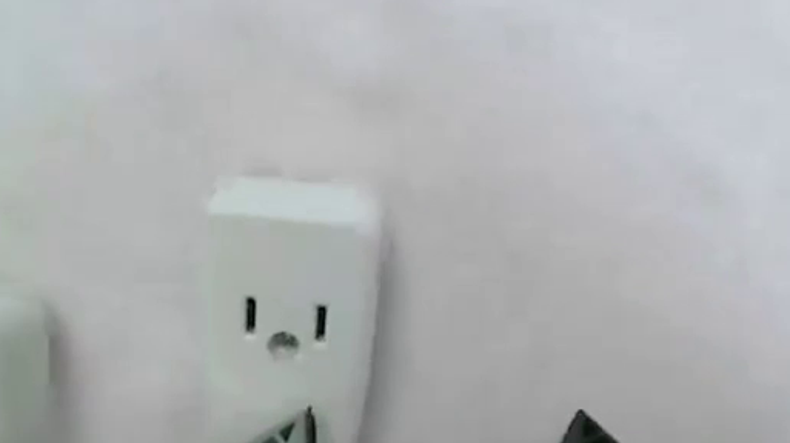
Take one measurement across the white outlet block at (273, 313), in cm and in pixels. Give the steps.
Actual size ~ 3.1 cm
Edge pixels: (205, 307), (375, 324)
Size in the image = sqrt((375 - 205)**2 + (324 - 307)**2) = 171 px
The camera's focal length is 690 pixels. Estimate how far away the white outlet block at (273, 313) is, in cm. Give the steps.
Depth = focal length * actual size / size in the image = 690 * 3.1 / 171 = 12.5 cm
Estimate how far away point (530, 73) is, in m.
0.125
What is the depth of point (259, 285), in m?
0.124
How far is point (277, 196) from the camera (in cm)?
12.5
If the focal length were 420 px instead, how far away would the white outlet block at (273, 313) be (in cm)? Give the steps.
Depth = focal length * actual size / size in the image = 420 * 3.1 / 171 = 7.6 cm
